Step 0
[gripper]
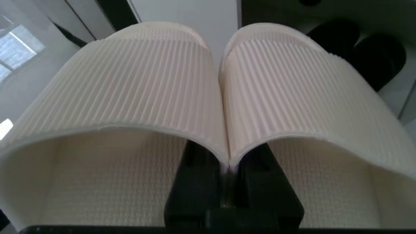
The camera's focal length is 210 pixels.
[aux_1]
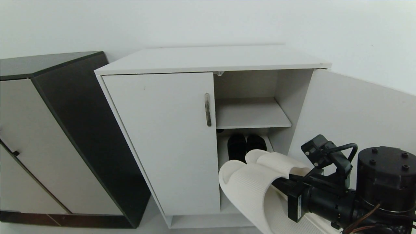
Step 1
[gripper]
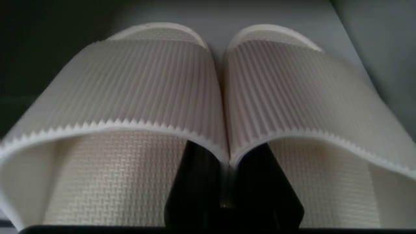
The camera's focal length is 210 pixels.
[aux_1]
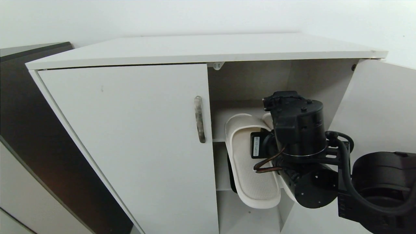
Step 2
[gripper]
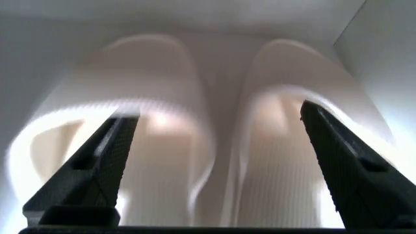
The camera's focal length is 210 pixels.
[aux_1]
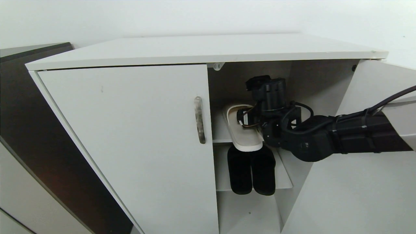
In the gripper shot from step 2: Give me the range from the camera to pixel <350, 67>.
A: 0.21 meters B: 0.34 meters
A
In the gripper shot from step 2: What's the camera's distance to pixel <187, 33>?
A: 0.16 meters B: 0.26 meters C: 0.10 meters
B
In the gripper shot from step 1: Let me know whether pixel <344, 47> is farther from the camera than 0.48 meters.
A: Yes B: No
B
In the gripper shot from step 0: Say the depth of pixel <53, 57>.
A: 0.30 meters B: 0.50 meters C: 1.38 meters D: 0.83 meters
C
